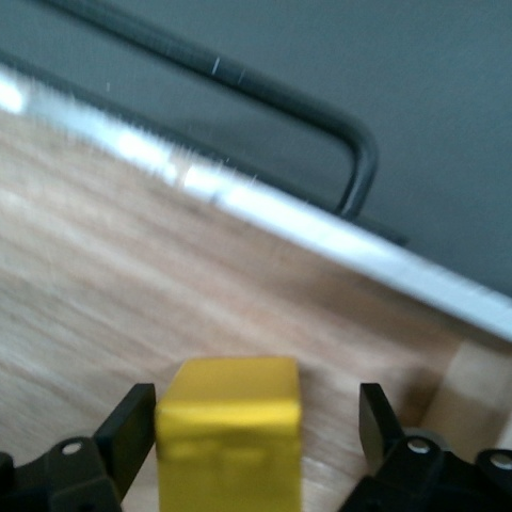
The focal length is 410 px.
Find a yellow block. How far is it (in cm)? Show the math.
Location: (232, 437)
Edge pixels: (155, 434), (301, 434)
Size in pixels = 301 - 155 = 146 px
Actual size ≈ 4.8 cm
Distance from the camera = focal length · actual size / size in pixels = 410 · 4.8 / 146 = 13.5 cm
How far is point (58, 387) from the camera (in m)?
0.184
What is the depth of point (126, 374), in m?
0.184
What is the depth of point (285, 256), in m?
0.180
